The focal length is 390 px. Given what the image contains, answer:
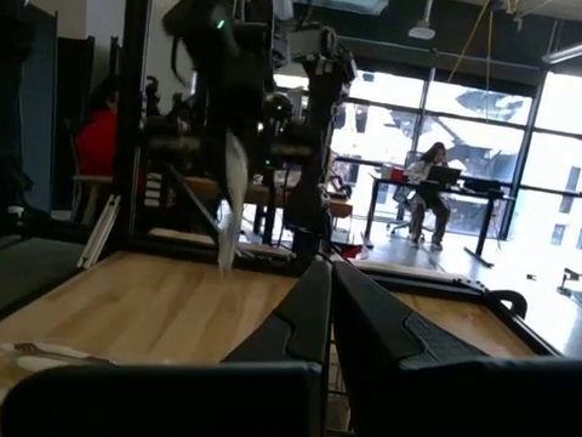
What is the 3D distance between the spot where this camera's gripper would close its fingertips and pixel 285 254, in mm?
698

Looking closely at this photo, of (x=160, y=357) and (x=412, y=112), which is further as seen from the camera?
(x=412, y=112)

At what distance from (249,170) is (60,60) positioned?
12.828 ft

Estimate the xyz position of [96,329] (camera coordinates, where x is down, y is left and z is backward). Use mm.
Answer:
(136, 238, -488)

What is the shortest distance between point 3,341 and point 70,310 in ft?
0.300

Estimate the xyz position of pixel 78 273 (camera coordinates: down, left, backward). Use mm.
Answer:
(88, 341, -639)

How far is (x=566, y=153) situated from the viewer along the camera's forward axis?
402.3 centimetres

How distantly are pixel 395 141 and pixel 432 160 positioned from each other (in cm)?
45.1

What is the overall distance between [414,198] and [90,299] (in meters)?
3.697

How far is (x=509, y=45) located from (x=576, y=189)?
5.427 feet

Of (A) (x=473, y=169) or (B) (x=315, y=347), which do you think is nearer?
(B) (x=315, y=347)

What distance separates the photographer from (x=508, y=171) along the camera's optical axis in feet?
13.644

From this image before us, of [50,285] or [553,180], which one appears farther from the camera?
[553,180]

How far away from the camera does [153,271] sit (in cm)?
69.2

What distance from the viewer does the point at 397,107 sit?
4148mm

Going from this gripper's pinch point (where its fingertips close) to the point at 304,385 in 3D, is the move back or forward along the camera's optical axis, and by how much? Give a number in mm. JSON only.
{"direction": "back", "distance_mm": 75}

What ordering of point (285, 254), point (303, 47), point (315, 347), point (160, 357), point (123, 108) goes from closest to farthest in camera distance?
point (315, 347), point (160, 357), point (303, 47), point (123, 108), point (285, 254)

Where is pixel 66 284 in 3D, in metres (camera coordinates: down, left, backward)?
(0.098, 0.335, -0.594)

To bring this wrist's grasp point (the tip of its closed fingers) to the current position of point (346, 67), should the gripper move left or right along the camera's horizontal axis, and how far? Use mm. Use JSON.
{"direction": "right", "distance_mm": 80}

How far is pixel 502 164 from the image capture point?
415.8 cm

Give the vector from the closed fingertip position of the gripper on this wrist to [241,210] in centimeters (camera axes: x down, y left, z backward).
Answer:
(-2.5, 6.1, -28.2)

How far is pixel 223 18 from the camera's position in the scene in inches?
15.19

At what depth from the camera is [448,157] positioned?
420.6 cm

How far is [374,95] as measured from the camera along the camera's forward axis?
4.145 meters

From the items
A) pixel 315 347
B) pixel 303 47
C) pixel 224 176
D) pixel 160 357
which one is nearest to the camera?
pixel 315 347

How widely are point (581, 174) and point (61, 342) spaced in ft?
16.038

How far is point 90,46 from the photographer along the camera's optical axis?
11.342ft
